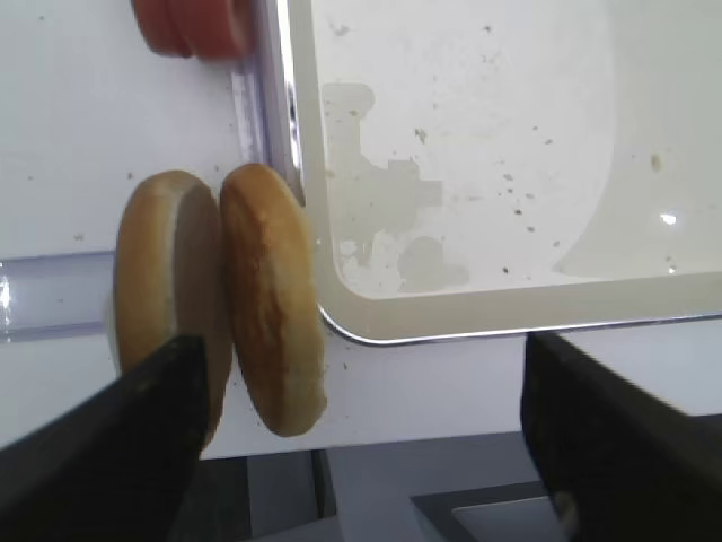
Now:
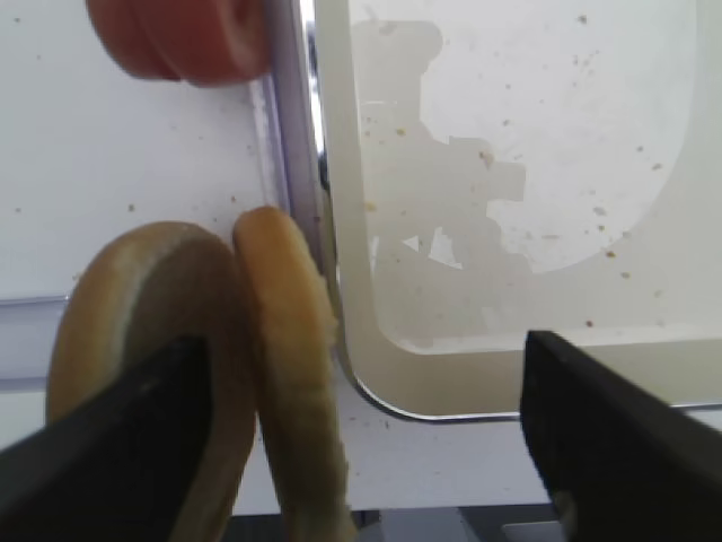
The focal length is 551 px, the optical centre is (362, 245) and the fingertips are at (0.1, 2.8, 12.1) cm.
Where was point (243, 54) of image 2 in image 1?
[238, 35]
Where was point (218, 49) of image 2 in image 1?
[222, 28]
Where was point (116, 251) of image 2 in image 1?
[153, 183]
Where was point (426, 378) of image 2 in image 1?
[379, 316]
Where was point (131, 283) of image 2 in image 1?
[171, 205]
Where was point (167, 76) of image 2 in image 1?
[182, 51]
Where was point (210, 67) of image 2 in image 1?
[215, 42]
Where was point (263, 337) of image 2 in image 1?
[263, 245]
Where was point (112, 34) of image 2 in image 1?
[145, 13]
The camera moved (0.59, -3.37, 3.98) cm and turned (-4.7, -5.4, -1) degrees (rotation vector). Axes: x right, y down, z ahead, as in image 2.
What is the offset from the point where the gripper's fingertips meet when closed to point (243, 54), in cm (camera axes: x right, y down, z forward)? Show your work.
Match in image 1: (238, 35)
Lens distortion: small
Without the rotation = (238, 35) rotated by (4.7, 5.4, 1) degrees = (292, -16)
Parallax in y = -16 - 54 = -70 px
Pixels from centre = -16 - 245 = -261 px
Depth = (focal length * move down - pixels from centre * move ahead) / parallax = (551 * (-3.37) - (-261) * 3.98) / (-70) = (-1856.87 - (-1038.78)) / (-70) = -818.09 / (-70) = 11.7 cm
Right of the camera = (x - centre x) * depth / focal length = (243 - 362) * 11.7 / 551 = -2.5 cm
Down from the camera = (y - centre y) * depth / focal length = (54 - 245) * 11.7 / 551 = -4.1 cm
Offset = (right, down, depth) - fingertips = (-2.5, -4.1, 11.7) - (0.1, 2.8, 12.1) = (-2.6, -6.9, -0.4) cm
Between the fingers? no
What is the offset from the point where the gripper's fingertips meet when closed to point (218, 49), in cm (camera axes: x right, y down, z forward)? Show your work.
Match in image 1: (222, 28)
Lens distortion: small
Without the rotation = (222, 28) rotated by (4.7, 5.4, 1) degrees = (276, -23)
Parallax in y = -23 - 49 = -72 px
Pixels from centre = -23 - 245 = -268 px
Depth = (focal length * move down - pixels from centre * move ahead) / parallax = (551 * (-3.37) - (-268) * 3.98) / (-72) = (-1856.87 - (-1066.64)) / (-72) = -790.23 / (-72) = 11.0 cm
Right of the camera = (x - centre x) * depth / focal length = (218 - 362) * 11.0 / 551 = -2.9 cm
Down from the camera = (y - centre y) * depth / focal length = (49 - 245) * 11.0 / 551 = -3.9 cm
Offset = (right, down, depth) - fingertips = (-2.9, -3.9, 11.0) - (0.1, 2.8, 12.1) = (-3.0, -6.7, -1.1) cm
Between the fingers? no
